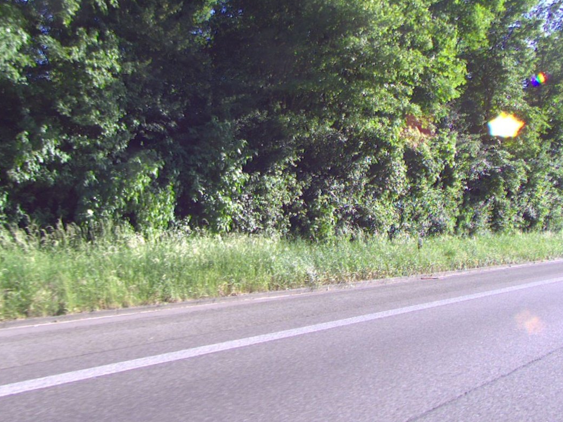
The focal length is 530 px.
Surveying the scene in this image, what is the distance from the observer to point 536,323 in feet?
29.5

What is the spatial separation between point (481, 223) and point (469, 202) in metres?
1.34

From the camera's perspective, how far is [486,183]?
31.5 meters

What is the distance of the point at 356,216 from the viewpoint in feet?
72.2

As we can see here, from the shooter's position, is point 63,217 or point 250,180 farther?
point 250,180

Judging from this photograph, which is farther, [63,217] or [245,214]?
[245,214]

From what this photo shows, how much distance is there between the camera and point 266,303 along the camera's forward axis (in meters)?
10.3

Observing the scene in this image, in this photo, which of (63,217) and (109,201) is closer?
(109,201)

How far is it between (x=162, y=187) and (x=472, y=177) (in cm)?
2229

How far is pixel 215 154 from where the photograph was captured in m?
15.1

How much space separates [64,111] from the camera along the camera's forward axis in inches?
480

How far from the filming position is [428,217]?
2618cm

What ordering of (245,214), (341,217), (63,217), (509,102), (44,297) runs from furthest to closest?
(509,102), (341,217), (245,214), (63,217), (44,297)

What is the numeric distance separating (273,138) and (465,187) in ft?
52.5

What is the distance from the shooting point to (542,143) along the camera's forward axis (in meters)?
35.9

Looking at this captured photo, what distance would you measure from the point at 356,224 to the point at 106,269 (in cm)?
1358

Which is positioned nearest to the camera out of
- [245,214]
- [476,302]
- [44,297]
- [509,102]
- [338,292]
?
[44,297]

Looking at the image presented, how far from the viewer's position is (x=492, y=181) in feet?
109

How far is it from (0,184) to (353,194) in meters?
13.9

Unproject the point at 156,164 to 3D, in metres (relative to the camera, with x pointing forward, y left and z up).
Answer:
(13.73, 3.29, 1.18)

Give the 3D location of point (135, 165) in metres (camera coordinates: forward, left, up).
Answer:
(12.39, 3.48, 1.07)

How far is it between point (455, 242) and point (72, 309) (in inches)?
809

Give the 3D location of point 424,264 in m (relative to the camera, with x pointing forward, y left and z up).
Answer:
(17.85, -4.37, -1.64)
